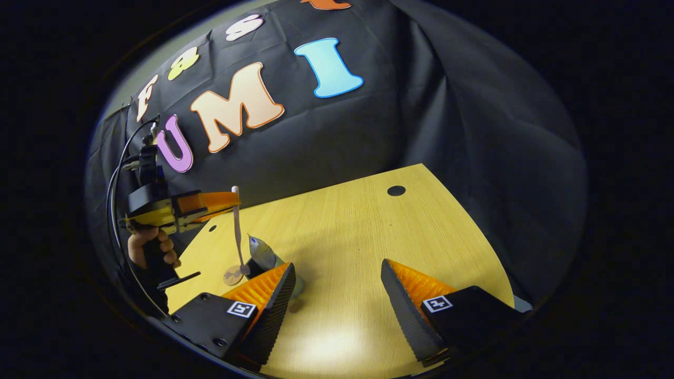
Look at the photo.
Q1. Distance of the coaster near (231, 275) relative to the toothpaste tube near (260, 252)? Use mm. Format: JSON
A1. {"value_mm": 266}

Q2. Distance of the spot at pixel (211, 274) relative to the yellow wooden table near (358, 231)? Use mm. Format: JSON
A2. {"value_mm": 503}

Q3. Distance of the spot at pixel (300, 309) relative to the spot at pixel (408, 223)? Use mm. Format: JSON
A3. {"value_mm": 306}

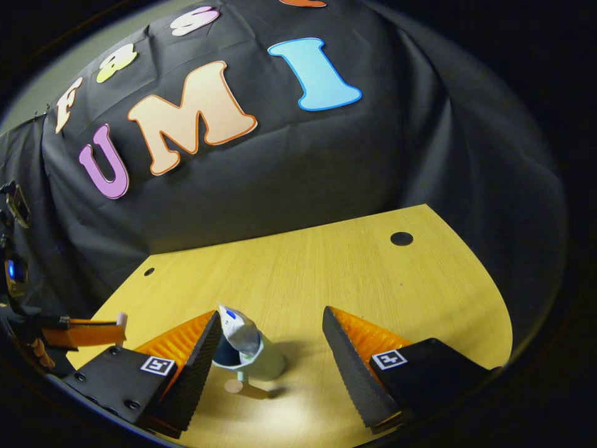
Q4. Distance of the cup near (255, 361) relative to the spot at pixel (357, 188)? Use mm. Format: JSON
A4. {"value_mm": 517}

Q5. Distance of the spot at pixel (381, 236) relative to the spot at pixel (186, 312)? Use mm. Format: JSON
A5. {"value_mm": 508}

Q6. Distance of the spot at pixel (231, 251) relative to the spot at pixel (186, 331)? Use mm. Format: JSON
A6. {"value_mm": 512}

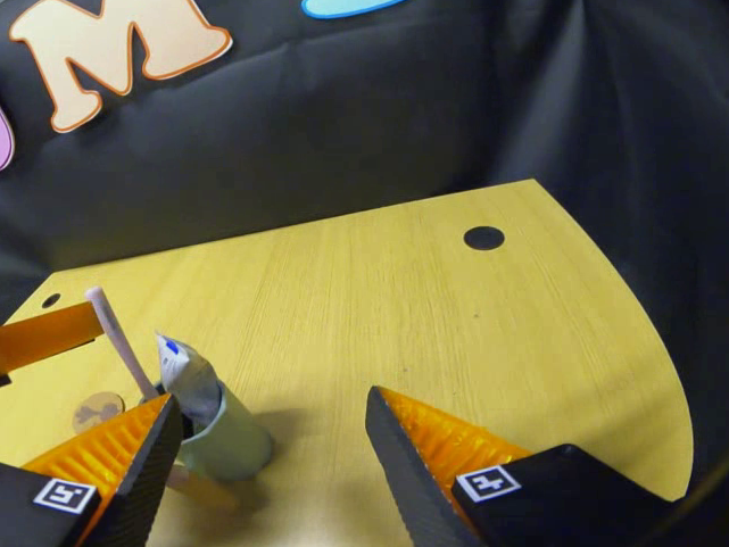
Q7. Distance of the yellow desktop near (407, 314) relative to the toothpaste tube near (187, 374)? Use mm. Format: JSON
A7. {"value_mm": 253}

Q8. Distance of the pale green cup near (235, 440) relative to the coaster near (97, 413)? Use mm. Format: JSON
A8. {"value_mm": 252}

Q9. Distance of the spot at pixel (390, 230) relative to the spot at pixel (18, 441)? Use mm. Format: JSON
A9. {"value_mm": 662}

